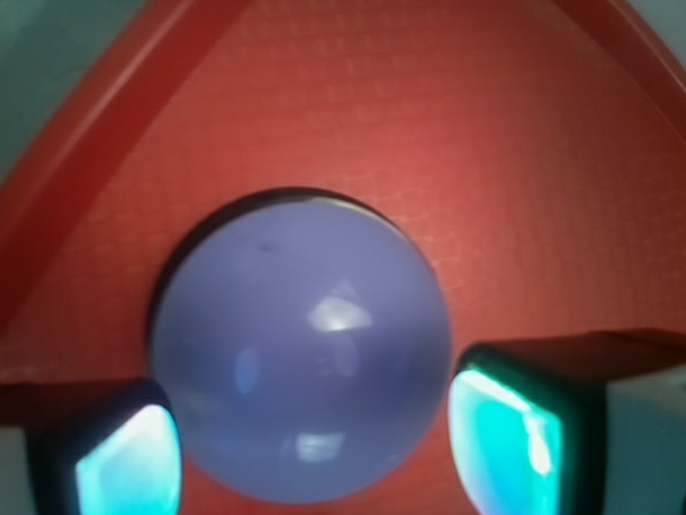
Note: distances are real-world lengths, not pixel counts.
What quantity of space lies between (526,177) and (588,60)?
6.0 centimetres

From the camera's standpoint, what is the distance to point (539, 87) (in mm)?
140

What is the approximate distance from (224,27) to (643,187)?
0.169 m

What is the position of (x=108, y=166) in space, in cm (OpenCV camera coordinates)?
(-6.8, -2.7, 10.3)

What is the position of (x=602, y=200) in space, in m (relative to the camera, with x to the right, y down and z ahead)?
(0.100, -0.022, 0.143)

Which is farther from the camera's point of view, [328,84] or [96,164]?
[328,84]

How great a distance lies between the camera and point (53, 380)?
0.099 metres

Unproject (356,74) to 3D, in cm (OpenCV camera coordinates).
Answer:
(0.5, -6.1, 12.4)

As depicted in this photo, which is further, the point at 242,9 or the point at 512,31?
the point at 512,31

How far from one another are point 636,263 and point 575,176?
4.4 cm

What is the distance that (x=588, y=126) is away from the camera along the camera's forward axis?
0.143m

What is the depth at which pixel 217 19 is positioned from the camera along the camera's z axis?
0.111m

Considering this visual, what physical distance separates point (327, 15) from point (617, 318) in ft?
0.502

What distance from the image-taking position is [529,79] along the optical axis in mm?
139

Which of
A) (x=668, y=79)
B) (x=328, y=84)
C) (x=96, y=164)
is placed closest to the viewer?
(x=96, y=164)

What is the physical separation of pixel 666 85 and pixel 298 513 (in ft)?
0.719

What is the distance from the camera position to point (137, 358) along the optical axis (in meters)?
0.104

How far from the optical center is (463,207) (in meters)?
0.130

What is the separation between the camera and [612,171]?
145 millimetres

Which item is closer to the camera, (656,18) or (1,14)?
(1,14)

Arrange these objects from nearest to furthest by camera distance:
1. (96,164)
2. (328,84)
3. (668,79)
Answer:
(96,164), (328,84), (668,79)

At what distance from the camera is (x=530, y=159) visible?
137 mm

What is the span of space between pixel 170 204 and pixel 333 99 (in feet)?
0.203
